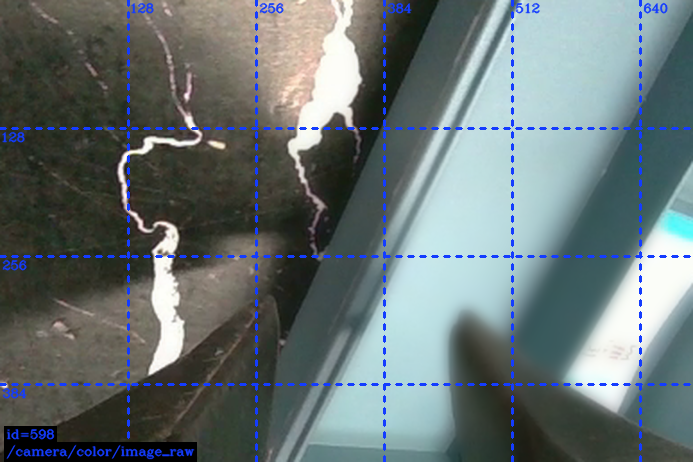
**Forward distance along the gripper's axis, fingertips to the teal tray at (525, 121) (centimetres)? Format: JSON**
{"value_cm": 5.5}

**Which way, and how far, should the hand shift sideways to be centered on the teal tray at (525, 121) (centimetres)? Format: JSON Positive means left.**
{"left_cm": -4.1}

